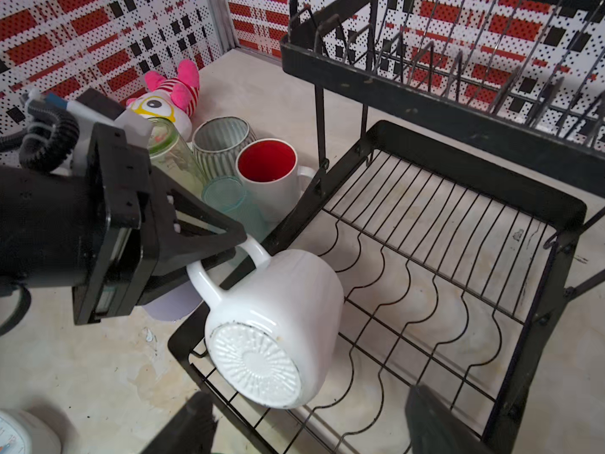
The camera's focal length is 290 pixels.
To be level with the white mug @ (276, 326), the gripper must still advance 72 mm.
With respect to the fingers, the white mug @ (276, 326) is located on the left.
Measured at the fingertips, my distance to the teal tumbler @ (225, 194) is 291 mm.
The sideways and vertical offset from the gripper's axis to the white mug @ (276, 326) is 20 mm left and 27 mm down.
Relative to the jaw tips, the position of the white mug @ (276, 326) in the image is higher.
